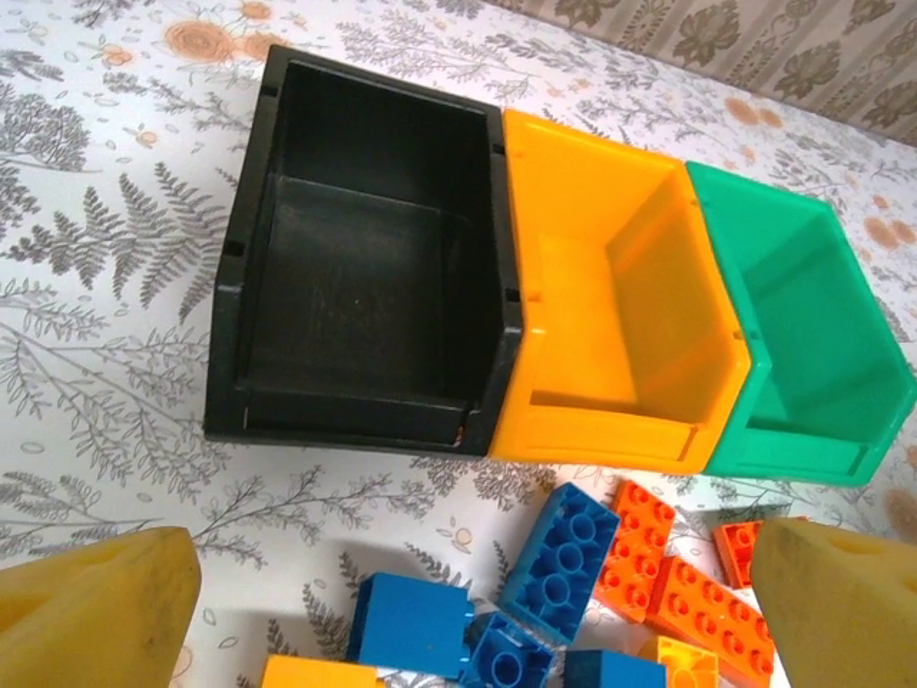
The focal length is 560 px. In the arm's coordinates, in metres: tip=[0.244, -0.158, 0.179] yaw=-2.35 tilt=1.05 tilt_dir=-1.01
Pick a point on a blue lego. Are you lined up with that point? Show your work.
Blue lego: at (552, 579)
Spot straight below the gripper: (325, 629)
Error right in the picture ~ 0.095 m
Error up in the picture ~ 0.021 m
Picture right, in the arm's axes = (cos(yaw), sin(yaw)) = (cos(-2.35), sin(-2.35)) = (-0.703, -0.711)
Picture up, in the arm's axes = (-sin(yaw), cos(yaw)) = (0.711, -0.703)
Move = error right * picture right + error up * picture up = 0.095 * (-0.703, -0.711) + 0.021 * (0.711, -0.703) = (-0.052, -0.082) m
Goal = tip + move = (0.244, -0.158) + (-0.052, -0.082) = (0.192, -0.240) m
Length of the move = sqrt((-0.052)**2 + (-0.082)**2) = 0.097 m
Lined up (within 0.02 m)? 0.097 >= 0.02, so no
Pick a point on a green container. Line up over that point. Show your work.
Green container: at (828, 393)
Spot straight below the gripper: (325, 629)
Error right in the picture ~ 0.290 m
Error up in the picture ~ 0.135 m
Picture right, in the arm's axes = (cos(yaw), sin(yaw)) = (cos(-2.35), sin(-2.35)) = (-0.703, -0.711)
Picture up, in the arm's axes = (-sin(yaw), cos(yaw)) = (0.711, -0.703)
Move = error right * picture right + error up * picture up = 0.290 * (-0.703, -0.711) + 0.135 * (0.711, -0.703) = (-0.108, -0.301) m
Goal = tip + move = (0.244, -0.158) + (-0.108, -0.301) = (0.136, -0.459) m
Length of the move = sqrt((-0.108)**2 + (-0.301)**2) = 0.320 m
Already lined up (within 0.02 m)? 0.320 >= 0.02, so no
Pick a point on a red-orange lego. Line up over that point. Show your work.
Red-orange lego: at (692, 608)
Spot straight below the gripper: (325, 629)
Error right in the picture ~ 0.168 m
Error up in the picture ~ 0.010 m
Picture right, in the arm's axes = (cos(yaw), sin(yaw)) = (cos(-2.35), sin(-2.35)) = (-0.703, -0.711)
Picture up, in the arm's axes = (-sin(yaw), cos(yaw)) = (0.711, -0.703)
Move = error right * picture right + error up * picture up = 0.168 * (-0.703, -0.711) + 0.010 * (0.711, -0.703) = (-0.111, -0.126) m
Goal = tip + move = (0.244, -0.158) + (-0.111, -0.126) = (0.133, -0.284) m
Length of the move = sqrt((-0.111)**2 + (-0.126)**2) = 0.168 m
Already lined up (within 0.02 m)? 0.168 >= 0.02, so no
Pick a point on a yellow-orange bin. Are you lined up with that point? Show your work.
Yellow-orange bin: at (632, 369)
Spot straight below the gripper: (325, 629)
Error right in the picture ~ 0.167 m
Error up in the picture ~ 0.147 m
Picture right, in the arm's axes = (cos(yaw), sin(yaw)) = (cos(-2.35), sin(-2.35)) = (-0.703, -0.711)
Picture up, in the arm's axes = (-sin(yaw), cos(yaw)) = (0.711, -0.703)
Move = error right * picture right + error up * picture up = 0.167 * (-0.703, -0.711) + 0.147 * (0.711, -0.703) = (-0.013, -0.222) m
Goal = tip + move = (0.244, -0.158) + (-0.013, -0.222) = (0.231, -0.380) m
Length of the move = sqrt((-0.013)**2 + (-0.222)**2) = 0.222 m
Lined up (within 0.02 m)? 0.222 >= 0.02, so no
